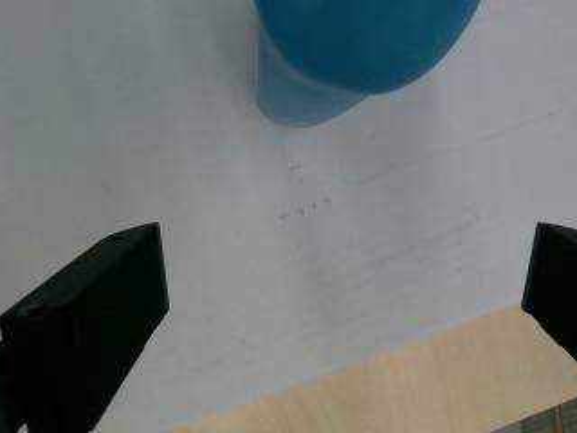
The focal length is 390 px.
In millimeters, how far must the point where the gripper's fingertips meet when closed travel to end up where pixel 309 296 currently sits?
152

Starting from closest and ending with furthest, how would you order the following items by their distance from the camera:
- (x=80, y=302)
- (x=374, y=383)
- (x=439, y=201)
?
1. (x=80, y=302)
2. (x=439, y=201)
3. (x=374, y=383)

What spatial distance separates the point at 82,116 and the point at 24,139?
1.37 inches

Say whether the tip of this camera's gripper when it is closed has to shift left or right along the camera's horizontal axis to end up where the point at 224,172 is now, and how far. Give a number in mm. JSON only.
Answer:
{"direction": "left", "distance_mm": 53}

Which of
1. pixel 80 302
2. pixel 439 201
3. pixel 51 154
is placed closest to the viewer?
pixel 80 302

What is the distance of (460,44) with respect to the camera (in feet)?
0.774

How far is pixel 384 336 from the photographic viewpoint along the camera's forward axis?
26.5 cm

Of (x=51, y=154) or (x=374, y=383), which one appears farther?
(x=374, y=383)

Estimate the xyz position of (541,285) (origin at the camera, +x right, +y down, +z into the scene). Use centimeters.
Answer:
(6.1, 1.7, 9.0)

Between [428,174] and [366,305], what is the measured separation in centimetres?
9.6

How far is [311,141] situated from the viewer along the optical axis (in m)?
0.240

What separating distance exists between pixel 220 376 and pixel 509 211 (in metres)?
0.222

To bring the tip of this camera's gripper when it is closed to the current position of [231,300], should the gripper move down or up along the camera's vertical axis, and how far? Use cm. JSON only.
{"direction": "down", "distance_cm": 4.7}

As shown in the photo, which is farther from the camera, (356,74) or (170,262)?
(170,262)

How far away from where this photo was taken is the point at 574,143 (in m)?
0.249

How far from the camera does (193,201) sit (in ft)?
0.792

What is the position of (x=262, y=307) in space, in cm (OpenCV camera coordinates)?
(-1.6, 5.9, 25.6)

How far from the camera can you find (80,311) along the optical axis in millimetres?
68

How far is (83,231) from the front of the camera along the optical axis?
0.240 m

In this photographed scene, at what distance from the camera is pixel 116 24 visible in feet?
0.722

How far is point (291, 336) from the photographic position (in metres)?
0.261

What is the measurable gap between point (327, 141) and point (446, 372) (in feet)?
0.606

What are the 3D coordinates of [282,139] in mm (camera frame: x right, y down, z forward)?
(-3, -47, 239)

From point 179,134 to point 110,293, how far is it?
6.76 inches

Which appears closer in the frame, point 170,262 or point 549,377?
point 170,262

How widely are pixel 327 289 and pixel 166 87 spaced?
0.157 metres

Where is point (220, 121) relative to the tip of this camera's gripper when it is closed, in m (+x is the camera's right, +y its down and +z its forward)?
(-0.055, -0.062, 0.122)
